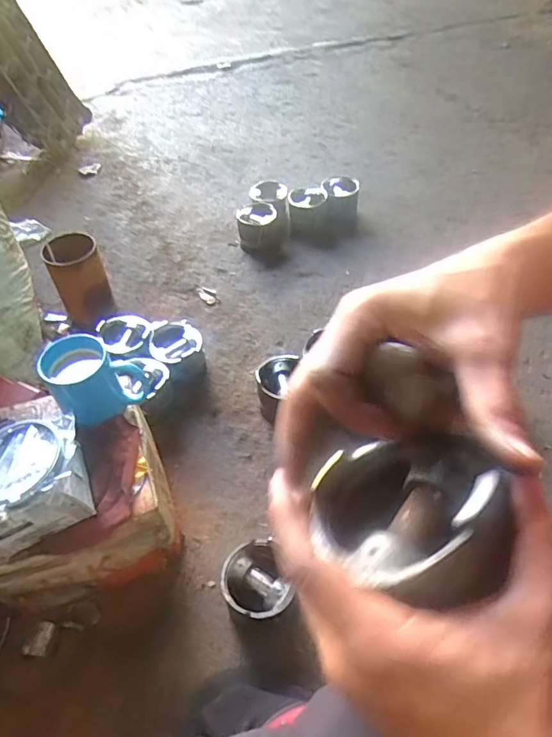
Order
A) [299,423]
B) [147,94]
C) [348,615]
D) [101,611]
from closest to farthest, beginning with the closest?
[348,615] → [299,423] → [101,611] → [147,94]

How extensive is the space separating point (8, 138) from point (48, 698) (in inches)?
58.51

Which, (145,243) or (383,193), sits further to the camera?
(383,193)

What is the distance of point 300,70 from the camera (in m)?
1.97

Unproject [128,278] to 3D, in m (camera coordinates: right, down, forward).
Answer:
(-0.336, -0.205, 1.127)

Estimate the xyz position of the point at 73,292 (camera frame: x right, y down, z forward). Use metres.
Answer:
(-0.385, -0.145, 0.944)

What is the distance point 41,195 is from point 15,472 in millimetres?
987

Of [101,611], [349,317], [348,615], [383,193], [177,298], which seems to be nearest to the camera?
[348,615]

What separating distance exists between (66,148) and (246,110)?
0.64m

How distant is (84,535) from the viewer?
557 mm

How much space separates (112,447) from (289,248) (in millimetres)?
705

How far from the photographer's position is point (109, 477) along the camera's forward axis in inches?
23.37

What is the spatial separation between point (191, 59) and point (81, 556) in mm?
2268

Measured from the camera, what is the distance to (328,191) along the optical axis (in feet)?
4.02

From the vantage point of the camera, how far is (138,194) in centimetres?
136.9

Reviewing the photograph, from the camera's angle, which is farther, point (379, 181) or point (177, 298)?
point (379, 181)

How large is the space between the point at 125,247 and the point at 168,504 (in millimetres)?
751

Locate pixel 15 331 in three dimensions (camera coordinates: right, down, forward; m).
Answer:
(-0.475, -0.068, 0.901)

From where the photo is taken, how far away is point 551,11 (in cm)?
212.2

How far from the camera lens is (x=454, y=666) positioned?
18.5cm

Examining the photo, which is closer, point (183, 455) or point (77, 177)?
point (183, 455)

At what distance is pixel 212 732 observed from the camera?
1.798ft

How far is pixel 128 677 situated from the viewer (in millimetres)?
612
